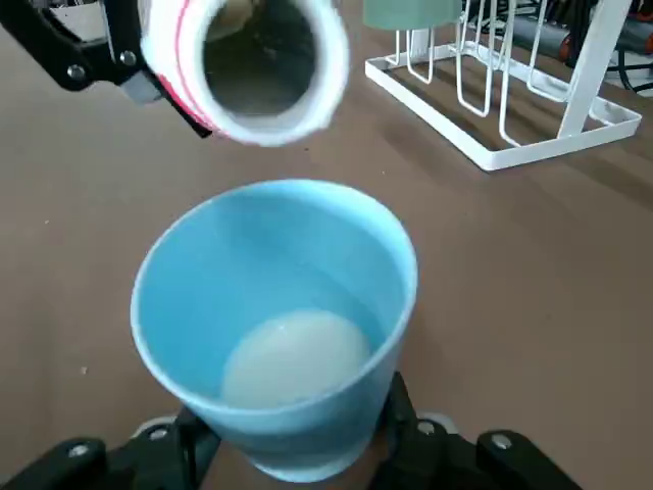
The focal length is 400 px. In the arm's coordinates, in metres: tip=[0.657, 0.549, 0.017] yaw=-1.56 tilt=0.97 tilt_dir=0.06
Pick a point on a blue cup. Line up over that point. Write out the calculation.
Blue cup: at (277, 327)
Going straight down, the gripper lands at: (306, 385)
Error right in the image: about -0.011 m
Error up in the image: about 0.017 m
Image right, in the arm's axes = (cos(yaw), sin(yaw)) = (cos(-1.56), sin(-1.56)) = (0.011, -1.000)
Image up, in the arm's axes = (-sin(yaw), cos(yaw)) = (1.000, 0.011)
Move = error right * image right + error up * image up = -0.011 * (0.011, -1.000) + 0.017 * (1.000, 0.011) = (0.017, 0.011) m
Goal = tip + move = (0.657, 0.549) + (0.017, 0.011) = (0.674, 0.560) m
Distance to move = sqrt(0.017^2 + 0.011^2) = 0.02025 m
Lined up to begin with (within 0.02 m)? 0.02025 >= 0.02, so no
